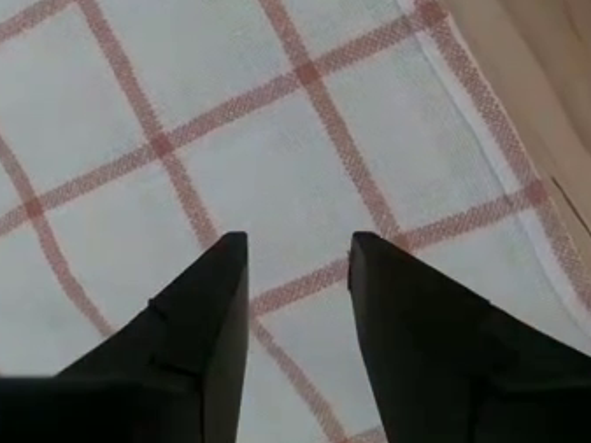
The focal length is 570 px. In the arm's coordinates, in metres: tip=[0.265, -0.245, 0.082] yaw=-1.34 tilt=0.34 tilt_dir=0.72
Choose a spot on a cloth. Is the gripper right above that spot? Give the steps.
Cloth: pixel (69, 58)
Going straight down, the gripper lands at: (323, 201)
Error right in the image ≈ -0.092 m
Error up in the image ≈ 0.050 m
Image right, in the arm's axes = (cos(yaw), sin(yaw)) = (cos(-1.34), sin(-1.34)) = (0.229, -0.973)
Image up, in the arm's axes = (-sin(yaw), cos(yaw)) = (0.973, 0.229)
Move = error right × image right + error up × image up = -0.092 × (0.229, -0.973) + 0.050 × (0.973, 0.229) = (0.028, 0.101) m
Target = tip + move = (0.265, -0.245) + (0.028, 0.101) = (0.293, -0.144) m
Length of the move = √(0.028² + 0.101²) = 0.105 m
Lined up (within 0.02 m)? 0.105 ≥ 0.02, so no
